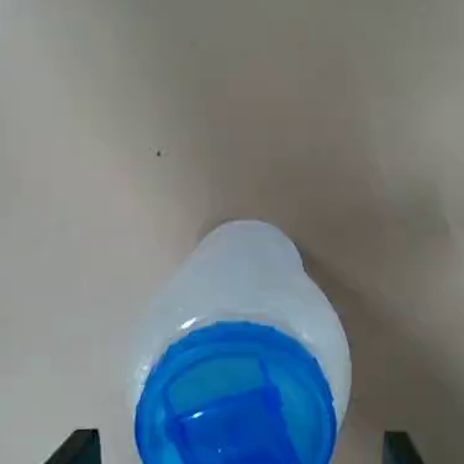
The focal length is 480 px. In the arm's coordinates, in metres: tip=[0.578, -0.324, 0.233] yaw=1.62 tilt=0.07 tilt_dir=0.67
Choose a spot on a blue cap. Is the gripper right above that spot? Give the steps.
Blue cap: pixel (233, 428)
Where the gripper would land: (244, 438)
Error right in the picture ~ -0.002 m
Error up in the picture ~ 0.013 m
Picture right, in the arm's axes = (cos(yaw), sin(yaw)) = (cos(1.62), sin(1.62)) = (-0.049, 0.999)
Picture up, in the arm's axes = (-sin(yaw), cos(yaw)) = (-0.999, -0.049)
Move = error right * picture right + error up * picture up = -0.002 * (-0.049, 0.999) + 0.013 * (-0.999, -0.049) = (-0.013, -0.003) m
New position = tip + move = (0.578, -0.324) + (-0.013, -0.003) = (0.565, -0.327) m
Distance to move = sqrt((-0.013)**2 + (-0.003)**2) = 0.013 m
Lined up (within 0.02 m)? 0.013 < 0.02, so yes
